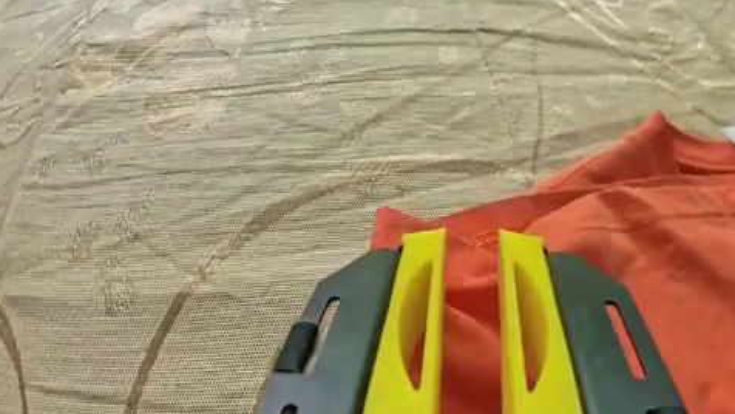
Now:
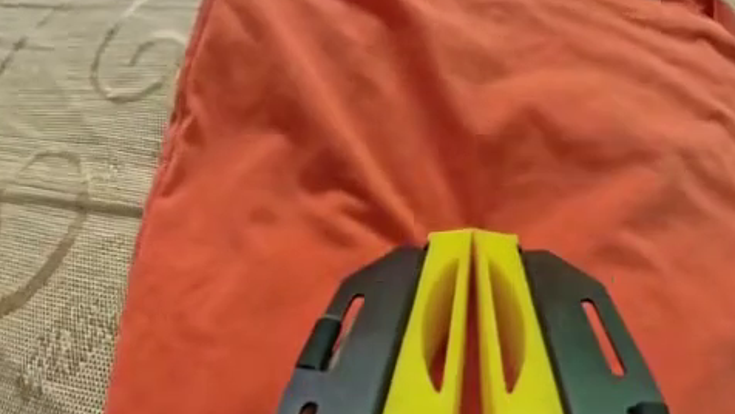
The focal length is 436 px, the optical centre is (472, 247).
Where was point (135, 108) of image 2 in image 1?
out of view
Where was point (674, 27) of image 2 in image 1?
out of view
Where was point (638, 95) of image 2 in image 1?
out of view
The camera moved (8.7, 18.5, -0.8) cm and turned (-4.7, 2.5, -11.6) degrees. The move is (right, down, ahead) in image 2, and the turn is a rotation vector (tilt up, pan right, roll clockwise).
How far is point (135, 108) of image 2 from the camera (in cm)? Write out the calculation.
Same point in image 1: out of view, so can't triangulate
Estimated depth ≈ 18.1 cm
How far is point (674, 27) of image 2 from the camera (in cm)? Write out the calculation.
Same point in image 1: out of view, so can't triangulate
Estimated depth ≈ 32.2 cm
